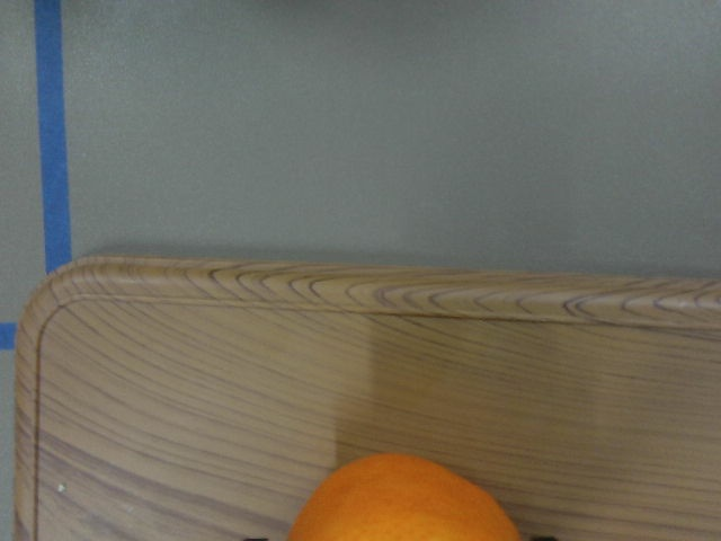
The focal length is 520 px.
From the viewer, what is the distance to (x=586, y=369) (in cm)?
16.2

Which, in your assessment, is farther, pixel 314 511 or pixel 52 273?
pixel 52 273

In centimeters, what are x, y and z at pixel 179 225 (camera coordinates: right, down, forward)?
(-6.3, -1.7, 18.3)

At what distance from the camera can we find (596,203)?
0.173 metres

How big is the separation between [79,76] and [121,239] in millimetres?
60

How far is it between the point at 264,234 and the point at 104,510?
0.106 m

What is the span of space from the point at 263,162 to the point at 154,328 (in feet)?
0.217

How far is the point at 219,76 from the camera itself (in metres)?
0.182

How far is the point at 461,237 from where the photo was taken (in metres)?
0.177

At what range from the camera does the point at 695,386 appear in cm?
15.9

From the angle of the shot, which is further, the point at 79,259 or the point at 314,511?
the point at 79,259

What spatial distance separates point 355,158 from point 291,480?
4.27 inches

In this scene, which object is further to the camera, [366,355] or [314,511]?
[366,355]

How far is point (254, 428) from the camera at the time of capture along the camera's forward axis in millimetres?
169

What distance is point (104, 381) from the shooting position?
173 mm

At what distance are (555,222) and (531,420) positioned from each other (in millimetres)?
65

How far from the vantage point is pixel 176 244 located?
18.3 cm

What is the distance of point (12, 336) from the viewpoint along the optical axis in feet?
0.617

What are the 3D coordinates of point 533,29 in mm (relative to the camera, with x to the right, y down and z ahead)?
(57, -81, 174)

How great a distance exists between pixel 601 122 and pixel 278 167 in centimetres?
10.9

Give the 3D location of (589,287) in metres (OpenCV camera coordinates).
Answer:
(0.072, 0.004, 0.164)
